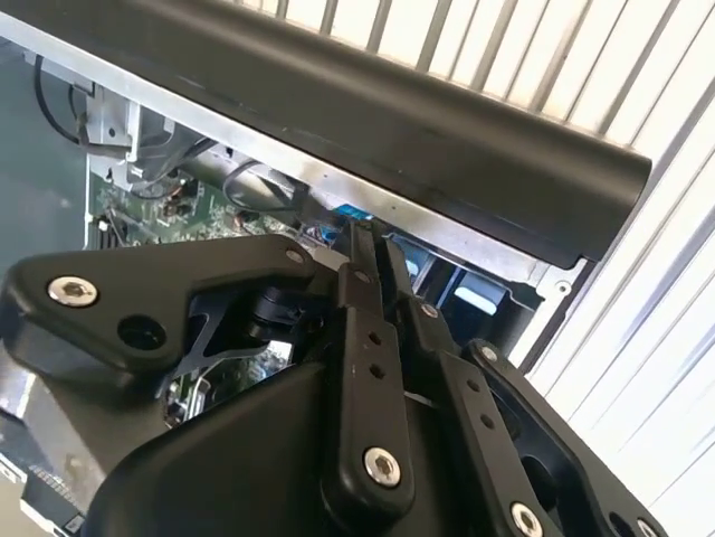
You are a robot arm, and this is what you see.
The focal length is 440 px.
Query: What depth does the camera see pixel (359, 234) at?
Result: I'd estimate 6in.
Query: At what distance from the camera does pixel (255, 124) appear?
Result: Roughly 7in.
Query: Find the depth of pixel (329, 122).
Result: I'd say 6in.
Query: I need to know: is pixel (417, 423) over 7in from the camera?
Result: No
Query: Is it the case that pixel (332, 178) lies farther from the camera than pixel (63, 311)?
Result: Yes
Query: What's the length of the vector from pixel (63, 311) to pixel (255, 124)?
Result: Best guess: 5in.
